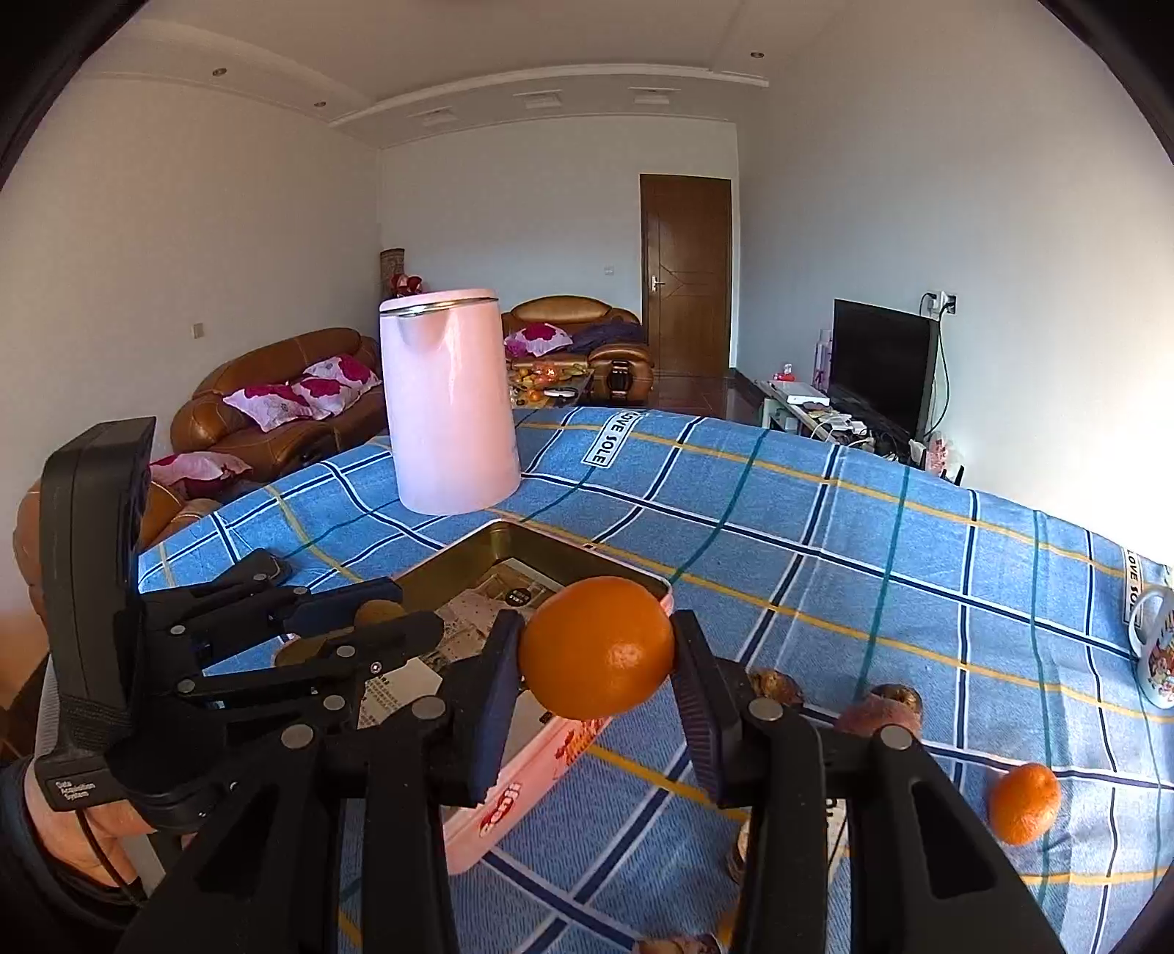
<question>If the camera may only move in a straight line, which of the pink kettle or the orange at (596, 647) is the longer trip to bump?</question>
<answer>The pink kettle</answer>
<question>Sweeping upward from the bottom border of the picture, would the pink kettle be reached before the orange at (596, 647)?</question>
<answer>No</answer>
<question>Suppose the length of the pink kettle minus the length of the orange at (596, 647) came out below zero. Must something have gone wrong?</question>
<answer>Yes</answer>
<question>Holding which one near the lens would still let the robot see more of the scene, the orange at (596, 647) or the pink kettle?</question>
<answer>The orange</answer>
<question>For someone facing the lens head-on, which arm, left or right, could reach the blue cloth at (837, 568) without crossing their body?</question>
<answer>Left</answer>
